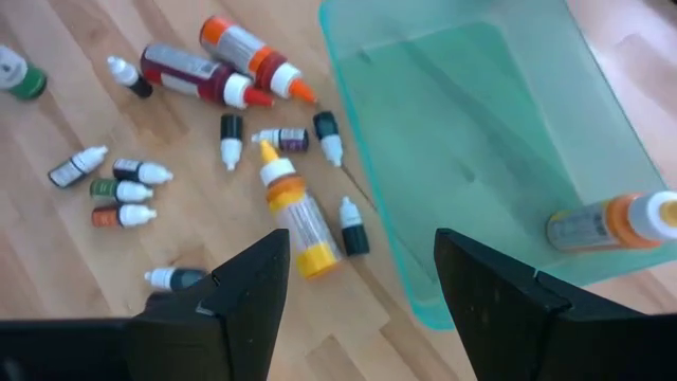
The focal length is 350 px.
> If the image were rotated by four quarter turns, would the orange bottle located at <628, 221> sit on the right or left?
right
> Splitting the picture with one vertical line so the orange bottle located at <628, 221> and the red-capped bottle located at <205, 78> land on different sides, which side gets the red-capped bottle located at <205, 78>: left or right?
left
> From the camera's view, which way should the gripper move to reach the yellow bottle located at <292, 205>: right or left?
left
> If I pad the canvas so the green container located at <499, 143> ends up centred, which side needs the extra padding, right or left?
right
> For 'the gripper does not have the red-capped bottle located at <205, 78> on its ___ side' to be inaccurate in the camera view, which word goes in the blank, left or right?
left
